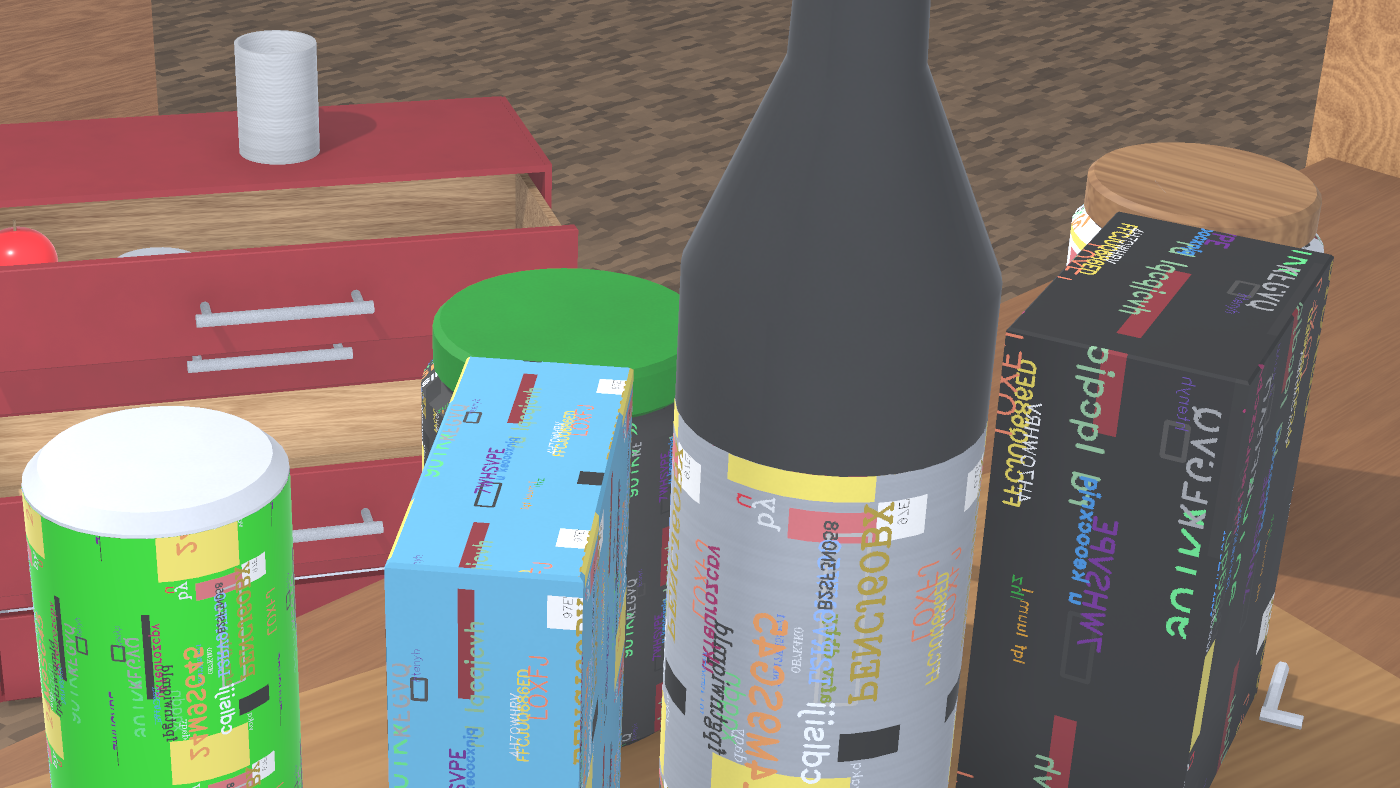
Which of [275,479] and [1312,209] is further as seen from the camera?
[1312,209]

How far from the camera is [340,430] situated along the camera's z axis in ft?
7.265

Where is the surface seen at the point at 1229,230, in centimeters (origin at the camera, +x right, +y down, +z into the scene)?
(17.5, -5.4, 75.6)

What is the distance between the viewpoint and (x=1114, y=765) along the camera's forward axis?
637 millimetres

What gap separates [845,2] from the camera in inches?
19.57

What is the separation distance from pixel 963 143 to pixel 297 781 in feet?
10.575

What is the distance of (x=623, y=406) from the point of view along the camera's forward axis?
488mm

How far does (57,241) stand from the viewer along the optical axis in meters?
2.074

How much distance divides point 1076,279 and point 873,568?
13.7 centimetres

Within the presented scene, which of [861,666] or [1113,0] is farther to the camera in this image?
[1113,0]

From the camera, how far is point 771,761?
55.8 centimetres

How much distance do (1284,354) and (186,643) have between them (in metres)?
0.298

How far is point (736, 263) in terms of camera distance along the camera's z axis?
1.691 feet

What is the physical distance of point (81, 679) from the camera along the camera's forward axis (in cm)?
57.0

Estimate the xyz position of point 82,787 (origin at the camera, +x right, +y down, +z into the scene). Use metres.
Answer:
(-0.159, 0.101, 0.586)

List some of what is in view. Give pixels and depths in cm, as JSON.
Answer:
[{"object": "hex key", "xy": [1274, 701], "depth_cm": 71.2}]

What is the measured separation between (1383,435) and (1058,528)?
1.080 feet
